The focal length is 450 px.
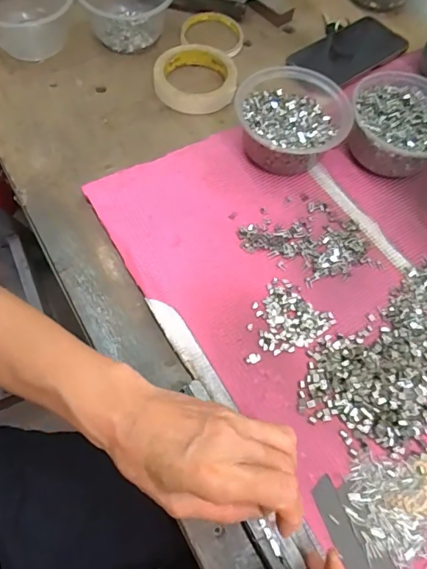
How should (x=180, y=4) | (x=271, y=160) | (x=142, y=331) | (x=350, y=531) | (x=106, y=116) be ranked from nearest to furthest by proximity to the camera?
(x=350, y=531) < (x=142, y=331) < (x=271, y=160) < (x=106, y=116) < (x=180, y=4)

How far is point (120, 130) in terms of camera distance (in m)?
0.508

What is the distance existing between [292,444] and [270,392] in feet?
0.270

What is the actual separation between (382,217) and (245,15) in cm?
36.2

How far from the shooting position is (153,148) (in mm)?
489

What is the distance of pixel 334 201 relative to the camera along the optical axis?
0.471m

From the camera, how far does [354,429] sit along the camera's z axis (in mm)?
367

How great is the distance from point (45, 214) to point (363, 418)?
1.139ft

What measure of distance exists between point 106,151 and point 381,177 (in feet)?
0.985

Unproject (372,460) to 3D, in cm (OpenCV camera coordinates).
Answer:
(12.3, 13.6, 35.9)

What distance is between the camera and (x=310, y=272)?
16.87 inches

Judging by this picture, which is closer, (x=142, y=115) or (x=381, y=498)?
(x=381, y=498)

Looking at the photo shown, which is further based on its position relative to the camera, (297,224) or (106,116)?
(106,116)

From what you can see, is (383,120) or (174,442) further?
(383,120)

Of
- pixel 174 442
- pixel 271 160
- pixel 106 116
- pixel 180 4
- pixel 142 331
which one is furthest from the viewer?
pixel 180 4

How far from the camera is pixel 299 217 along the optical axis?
456mm

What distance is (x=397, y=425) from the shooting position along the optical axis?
0.366 metres

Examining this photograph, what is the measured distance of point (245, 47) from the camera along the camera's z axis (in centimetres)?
58.0

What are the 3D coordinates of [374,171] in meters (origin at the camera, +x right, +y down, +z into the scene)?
(0.169, -0.119, 0.475)

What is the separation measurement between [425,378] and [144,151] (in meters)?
0.353

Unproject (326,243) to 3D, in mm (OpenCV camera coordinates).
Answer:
(110, -40, 443)

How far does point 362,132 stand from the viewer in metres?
0.450

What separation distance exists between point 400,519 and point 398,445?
0.052 metres
